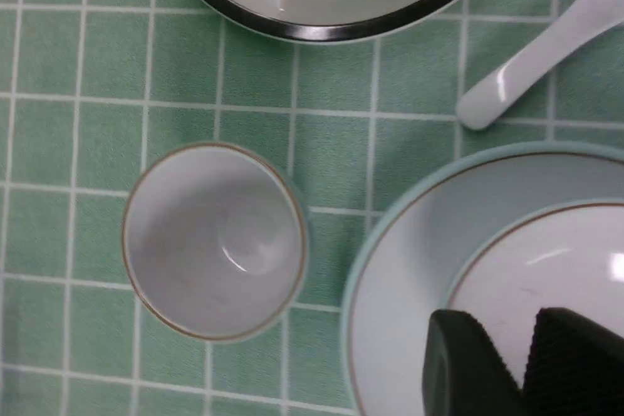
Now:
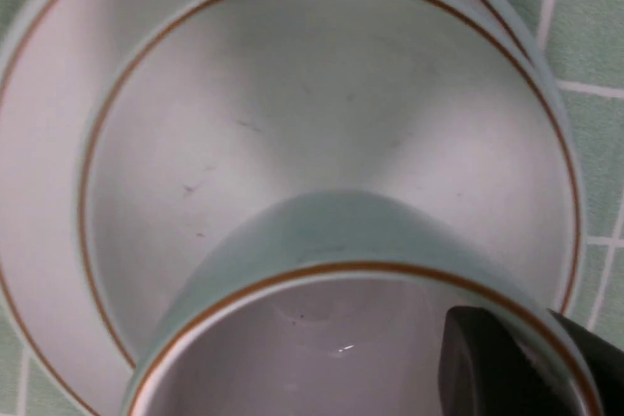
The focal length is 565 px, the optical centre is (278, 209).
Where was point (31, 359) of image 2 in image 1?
out of view
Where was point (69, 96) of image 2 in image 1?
[400, 275]
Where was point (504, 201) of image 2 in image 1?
out of view
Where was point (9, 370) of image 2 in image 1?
out of view
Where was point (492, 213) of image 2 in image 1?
out of view
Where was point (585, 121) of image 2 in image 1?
out of view
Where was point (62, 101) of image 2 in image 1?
[396, 279]
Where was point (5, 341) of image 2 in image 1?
out of view
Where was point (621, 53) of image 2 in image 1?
out of view
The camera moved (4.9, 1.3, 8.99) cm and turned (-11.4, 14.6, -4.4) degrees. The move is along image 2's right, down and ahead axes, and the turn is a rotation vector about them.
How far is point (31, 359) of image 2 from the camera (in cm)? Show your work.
Same point in image 1: out of view, so can't triangulate
Depth ≈ 19.7 cm
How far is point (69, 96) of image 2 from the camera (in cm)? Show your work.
Same point in image 1: (400, 275)
Lens distortion: small
Corrected for the turn = (400, 275) rotated by (11.4, -14.6, 4.4) degrees = (253, 165)
Parallax in x = 253 - 69 = 184 px
Pixels from centre = 253 - 278 = -25 px
Depth = (focal length · move right - pixels from centre · move ahead) / parallax = (565 · 4.9 - (-25) · 8.99) / 184 = (2768.5 - (-224.75)) / 184 = 2993.25 / 184 = 16.3 cm
